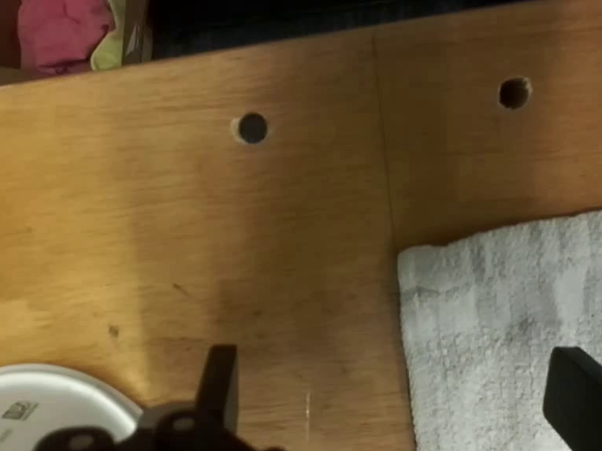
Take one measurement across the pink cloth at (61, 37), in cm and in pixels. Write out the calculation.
Real span ≈ 14.6 cm
Endpoints: (19, 37), (103, 37)
Apparent span = 103 − 19 = 84 px
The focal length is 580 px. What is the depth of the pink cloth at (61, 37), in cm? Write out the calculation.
Distance from the camera = focal length × real span / apparent span = 580 × 14.6 / 84 = 100.8 cm
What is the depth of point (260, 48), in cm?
17.8
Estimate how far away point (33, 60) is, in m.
0.985
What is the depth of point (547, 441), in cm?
20.2
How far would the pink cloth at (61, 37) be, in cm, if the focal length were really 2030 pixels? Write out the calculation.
Distance from the camera = focal length × real span / apparent span = 2030 × 14.6 / 84 = 352.8 cm
